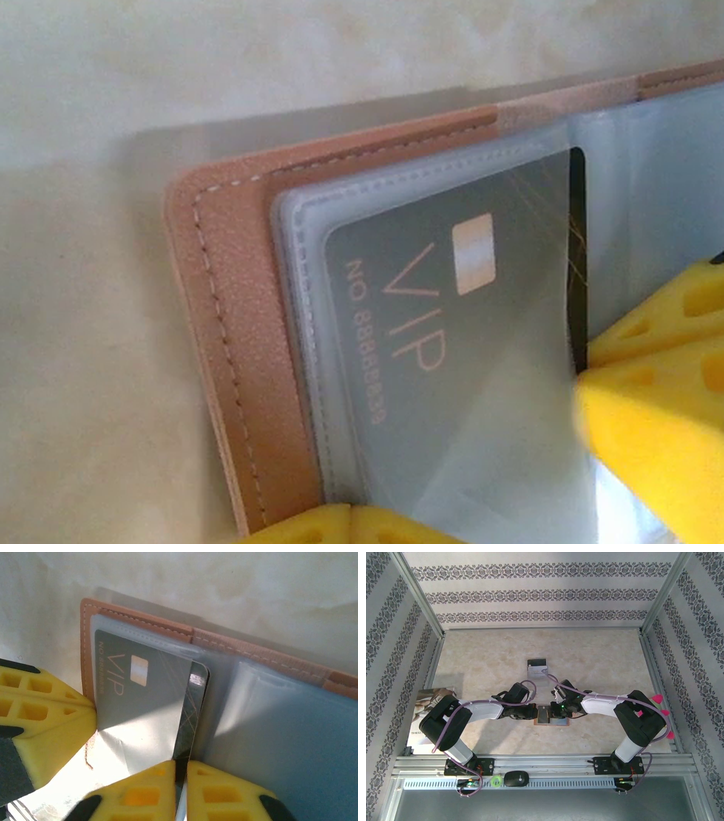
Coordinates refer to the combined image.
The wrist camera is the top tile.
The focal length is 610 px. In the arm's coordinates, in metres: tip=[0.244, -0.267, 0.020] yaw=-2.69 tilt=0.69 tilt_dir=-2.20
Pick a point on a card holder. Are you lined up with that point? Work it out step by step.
Card holder: pixel (230, 327)
Where the gripper would land if it went straight down: (324, 520)
Gap right in the picture ≈ -0.019 m
Gap up in the picture ≈ 0.035 m
Picture right, in the arm's axes = (cos(yaw), sin(yaw)) = (cos(-2.69), sin(-2.69)) = (-0.900, -0.436)
Picture up, in the arm's axes = (-sin(yaw), cos(yaw)) = (0.436, -0.900)
Move = gap right × picture right + gap up × picture up = -0.019 × (-0.900, -0.436) + 0.035 × (0.436, -0.900) = (0.032, -0.023) m
New position = tip + move = (0.244, -0.267) + (0.032, -0.023) = (0.276, -0.290) m
Length of the move = √(0.032² + (-0.023)²) = 0.039 m
Lined up (within 0.02 m)? 0.039 ≥ 0.02, so no
